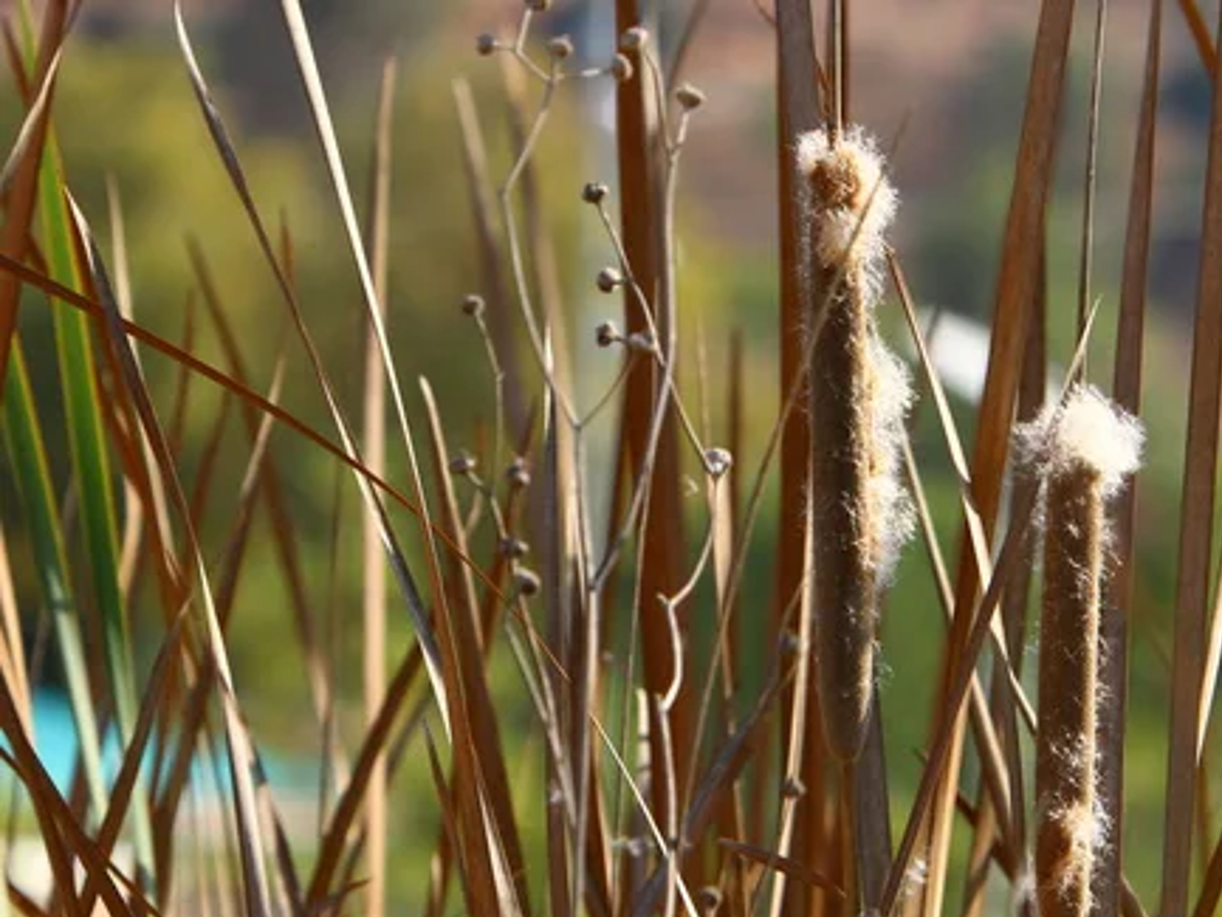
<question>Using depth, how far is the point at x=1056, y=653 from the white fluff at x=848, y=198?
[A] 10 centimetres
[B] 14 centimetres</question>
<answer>[B] 14 centimetres</answer>
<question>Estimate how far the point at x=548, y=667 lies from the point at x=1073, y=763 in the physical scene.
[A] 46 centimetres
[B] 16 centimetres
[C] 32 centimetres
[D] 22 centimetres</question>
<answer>[B] 16 centimetres</answer>
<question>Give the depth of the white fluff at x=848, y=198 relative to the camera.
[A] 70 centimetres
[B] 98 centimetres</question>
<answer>[B] 98 centimetres</answer>
